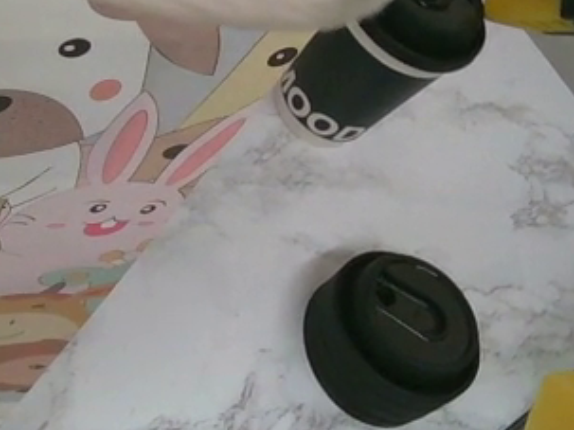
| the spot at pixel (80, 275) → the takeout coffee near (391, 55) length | 26.8 cm |
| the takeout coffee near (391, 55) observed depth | 40.6 cm |
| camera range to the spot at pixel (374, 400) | 39.4 cm |
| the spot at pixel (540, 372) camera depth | 50.1 cm |
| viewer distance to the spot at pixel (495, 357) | 48.7 cm |
